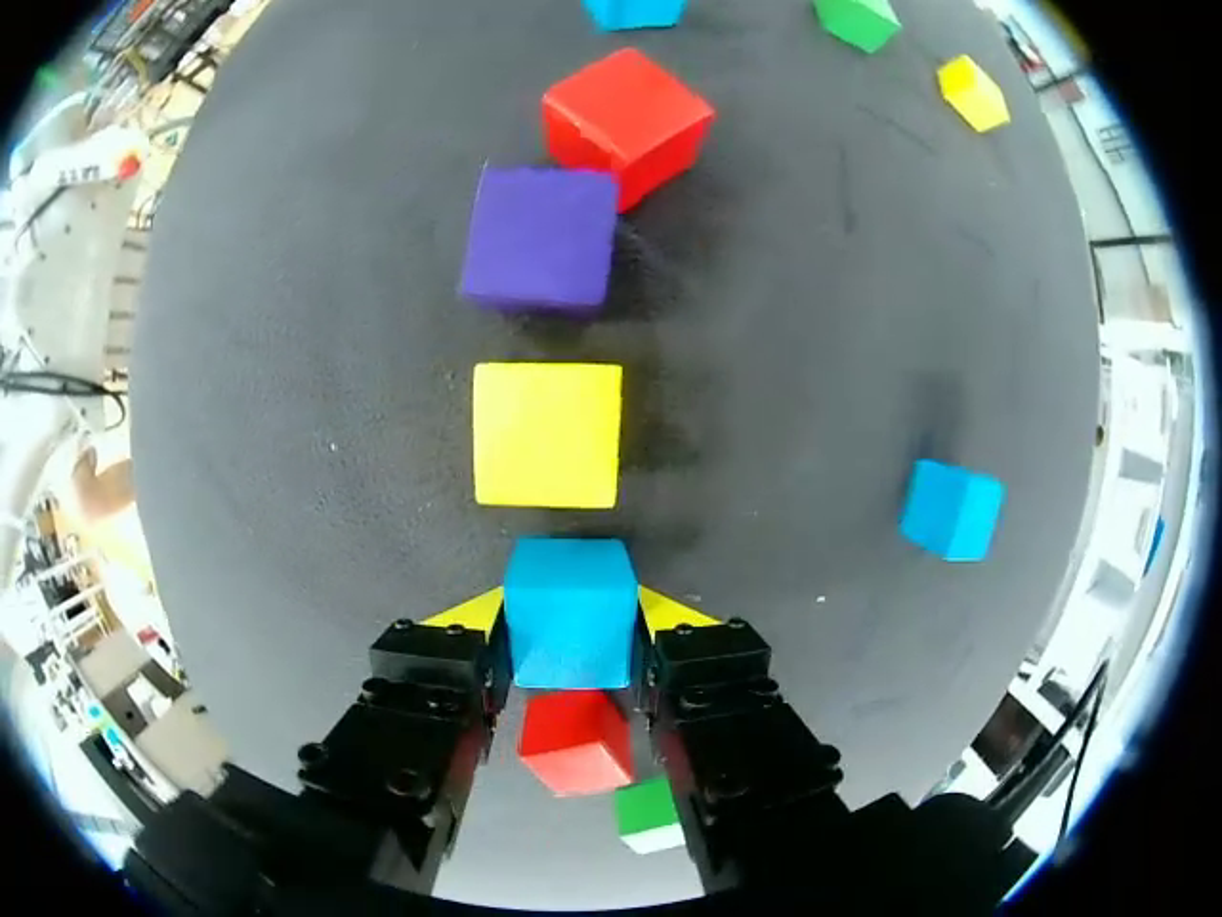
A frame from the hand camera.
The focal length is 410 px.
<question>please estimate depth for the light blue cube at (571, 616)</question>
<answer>85 millimeters</answer>
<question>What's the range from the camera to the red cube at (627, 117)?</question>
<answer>67 millimeters</answer>
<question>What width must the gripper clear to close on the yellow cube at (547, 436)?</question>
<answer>30 millimeters</answer>
